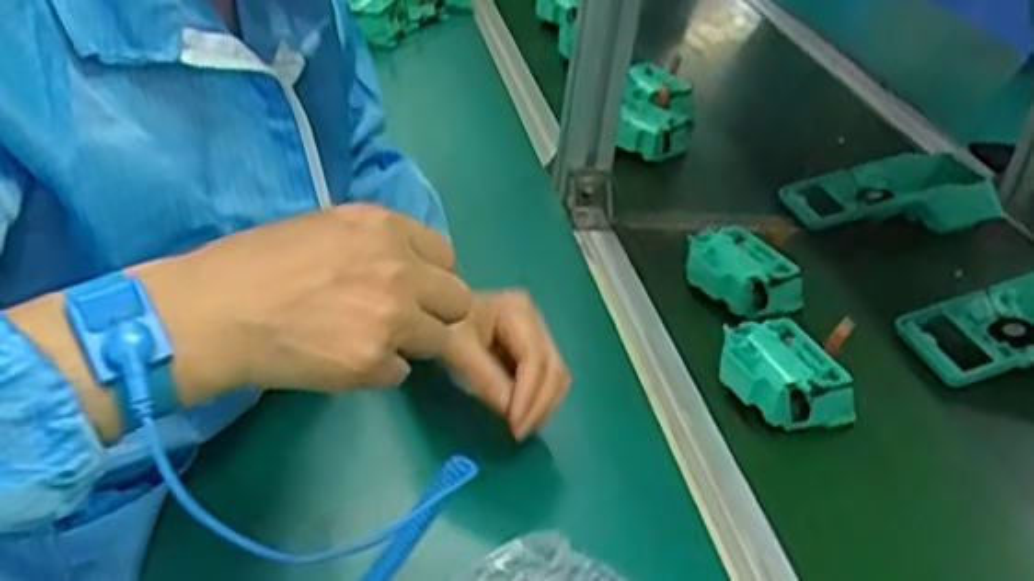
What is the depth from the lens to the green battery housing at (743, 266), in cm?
80.5
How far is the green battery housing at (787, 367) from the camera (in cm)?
70.0
